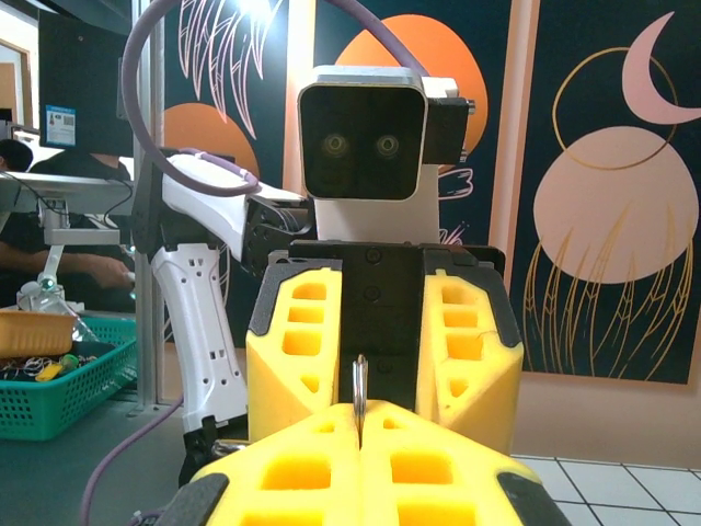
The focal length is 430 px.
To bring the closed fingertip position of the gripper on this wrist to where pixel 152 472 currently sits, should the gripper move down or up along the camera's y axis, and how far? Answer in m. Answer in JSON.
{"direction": "down", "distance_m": 0.246}

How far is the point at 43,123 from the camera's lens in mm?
758

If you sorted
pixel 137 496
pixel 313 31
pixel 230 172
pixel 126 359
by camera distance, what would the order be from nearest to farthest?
pixel 230 172
pixel 137 496
pixel 313 31
pixel 126 359

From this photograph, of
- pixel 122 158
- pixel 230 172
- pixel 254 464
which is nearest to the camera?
pixel 254 464

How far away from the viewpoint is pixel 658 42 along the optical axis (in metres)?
0.652

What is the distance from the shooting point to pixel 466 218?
2.345ft

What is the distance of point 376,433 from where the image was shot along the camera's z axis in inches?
2.97

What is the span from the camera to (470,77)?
68.2 cm

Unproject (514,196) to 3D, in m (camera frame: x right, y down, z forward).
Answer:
(0.268, -0.115, 0.704)

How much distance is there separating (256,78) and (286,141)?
114mm

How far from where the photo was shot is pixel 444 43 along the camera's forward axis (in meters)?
0.678

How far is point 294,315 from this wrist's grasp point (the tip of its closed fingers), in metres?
0.047

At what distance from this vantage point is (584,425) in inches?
29.03

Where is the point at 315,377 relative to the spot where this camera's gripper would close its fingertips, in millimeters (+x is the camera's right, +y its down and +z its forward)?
(-11, -7, 14)

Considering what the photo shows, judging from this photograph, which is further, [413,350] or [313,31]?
[313,31]

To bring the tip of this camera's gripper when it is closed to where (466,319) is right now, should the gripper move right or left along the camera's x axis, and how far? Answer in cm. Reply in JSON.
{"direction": "right", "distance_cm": 3.3}

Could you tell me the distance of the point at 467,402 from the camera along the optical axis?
0.326ft

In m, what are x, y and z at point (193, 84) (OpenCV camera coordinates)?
(-0.264, -0.307, 0.723)

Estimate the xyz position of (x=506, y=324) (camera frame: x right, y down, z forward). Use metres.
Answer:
(0.046, 0.017, 0.126)

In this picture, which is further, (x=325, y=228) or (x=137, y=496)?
(x=137, y=496)

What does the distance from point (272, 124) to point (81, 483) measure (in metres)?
0.586

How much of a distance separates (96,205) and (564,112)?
2.800 feet

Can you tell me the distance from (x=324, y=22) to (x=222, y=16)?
0.555 feet

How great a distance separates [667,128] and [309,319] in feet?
2.546

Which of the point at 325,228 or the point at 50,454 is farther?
the point at 50,454

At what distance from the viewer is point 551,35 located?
66.3 centimetres

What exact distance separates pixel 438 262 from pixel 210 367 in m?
0.354
